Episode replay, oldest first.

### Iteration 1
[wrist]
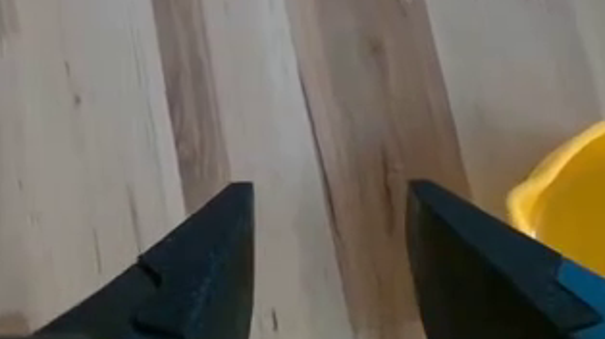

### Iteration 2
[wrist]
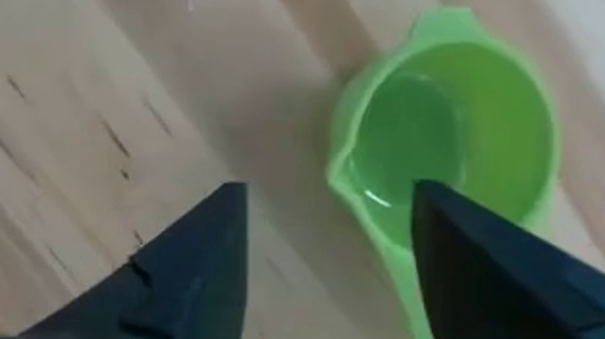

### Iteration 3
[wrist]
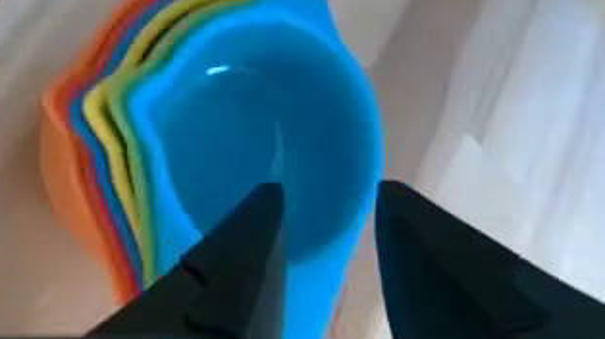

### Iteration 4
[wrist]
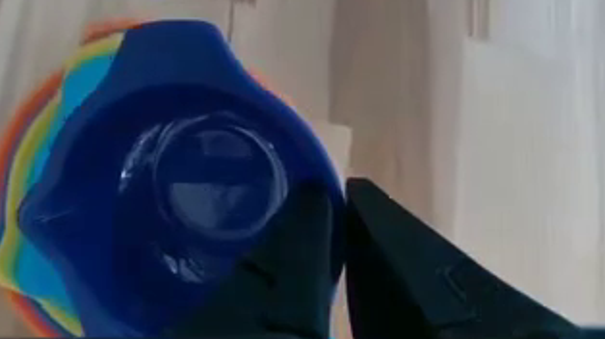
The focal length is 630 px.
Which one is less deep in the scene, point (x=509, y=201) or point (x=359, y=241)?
point (x=359, y=241)

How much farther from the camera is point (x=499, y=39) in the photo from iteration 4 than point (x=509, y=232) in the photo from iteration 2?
6.9 inches

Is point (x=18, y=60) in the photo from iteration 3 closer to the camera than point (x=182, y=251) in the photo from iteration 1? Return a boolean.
false

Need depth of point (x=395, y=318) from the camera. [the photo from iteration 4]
2.9 inches

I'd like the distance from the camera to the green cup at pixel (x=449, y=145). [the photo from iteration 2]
8.3 inches

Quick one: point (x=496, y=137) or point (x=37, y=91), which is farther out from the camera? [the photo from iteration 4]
point (x=496, y=137)

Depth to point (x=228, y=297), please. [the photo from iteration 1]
3.0 inches

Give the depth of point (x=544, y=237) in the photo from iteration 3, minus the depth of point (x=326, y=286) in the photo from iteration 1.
4.4 inches

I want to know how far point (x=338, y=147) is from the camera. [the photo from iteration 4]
9.2 inches

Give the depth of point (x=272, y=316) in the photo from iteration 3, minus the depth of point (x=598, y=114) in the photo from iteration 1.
-4.4 inches

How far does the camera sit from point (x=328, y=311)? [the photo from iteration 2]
8.2 inches

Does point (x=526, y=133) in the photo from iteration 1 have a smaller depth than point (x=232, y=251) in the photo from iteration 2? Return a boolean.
false

